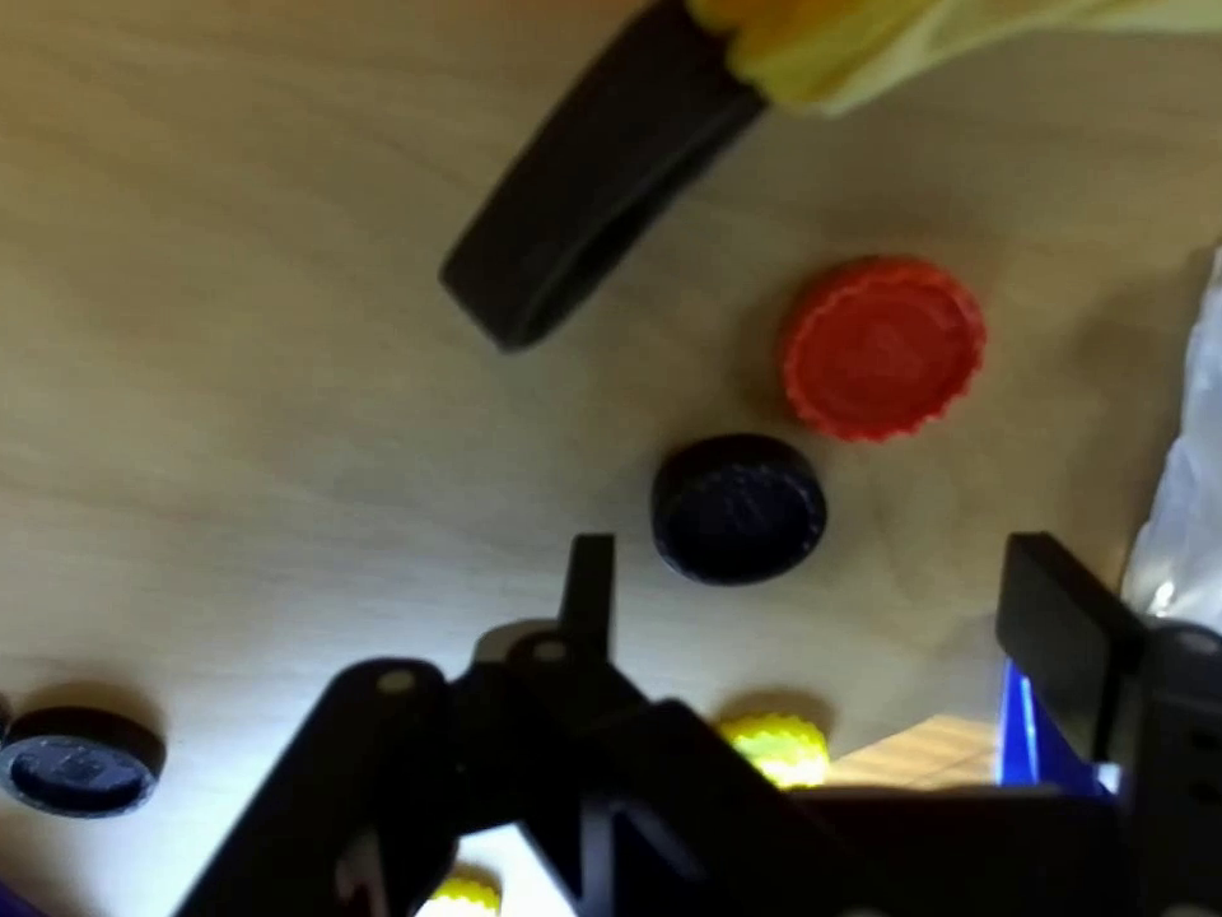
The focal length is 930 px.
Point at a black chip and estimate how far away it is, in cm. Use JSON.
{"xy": [738, 510], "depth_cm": 16.3}
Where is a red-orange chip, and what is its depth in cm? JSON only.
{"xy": [884, 349], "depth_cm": 14.7}
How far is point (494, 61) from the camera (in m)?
0.12
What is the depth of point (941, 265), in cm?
14.2
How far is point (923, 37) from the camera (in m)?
0.08
